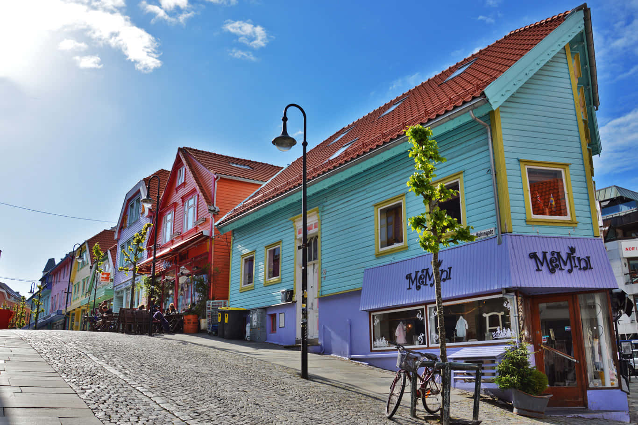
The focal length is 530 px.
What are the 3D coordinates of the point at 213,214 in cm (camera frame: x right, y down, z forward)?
(-510, 8, 2555)

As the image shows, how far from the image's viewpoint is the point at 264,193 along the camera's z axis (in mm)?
22531

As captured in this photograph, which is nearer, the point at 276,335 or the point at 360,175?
the point at 360,175

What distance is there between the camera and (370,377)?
1220 cm

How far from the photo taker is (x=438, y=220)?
9.06 metres

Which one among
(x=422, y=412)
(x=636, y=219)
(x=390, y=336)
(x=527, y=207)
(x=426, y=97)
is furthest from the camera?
(x=636, y=219)

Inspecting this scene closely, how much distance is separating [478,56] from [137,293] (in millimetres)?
30141

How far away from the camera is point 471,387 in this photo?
1106 cm

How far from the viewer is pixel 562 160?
12.2 meters

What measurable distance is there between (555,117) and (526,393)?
22.1 ft

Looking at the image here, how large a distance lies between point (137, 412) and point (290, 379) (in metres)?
4.03

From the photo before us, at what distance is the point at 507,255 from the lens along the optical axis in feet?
35.1

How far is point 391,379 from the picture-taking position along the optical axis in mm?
12070

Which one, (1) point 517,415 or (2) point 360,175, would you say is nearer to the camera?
(1) point 517,415

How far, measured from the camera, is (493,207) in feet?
37.6

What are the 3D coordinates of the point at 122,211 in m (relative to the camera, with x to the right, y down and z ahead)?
(-15.67, -0.09, 42.31)

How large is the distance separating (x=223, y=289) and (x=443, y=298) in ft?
49.8

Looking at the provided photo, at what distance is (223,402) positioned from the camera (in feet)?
26.9

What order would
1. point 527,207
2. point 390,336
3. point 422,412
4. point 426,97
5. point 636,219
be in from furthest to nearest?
point 636,219 → point 426,97 → point 390,336 → point 527,207 → point 422,412

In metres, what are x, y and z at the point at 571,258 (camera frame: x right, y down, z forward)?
(5.29, 0.97, 11.12)

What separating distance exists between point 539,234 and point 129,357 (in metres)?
9.36

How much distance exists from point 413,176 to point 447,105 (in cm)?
420

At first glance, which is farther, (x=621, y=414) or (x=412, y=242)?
(x=412, y=242)
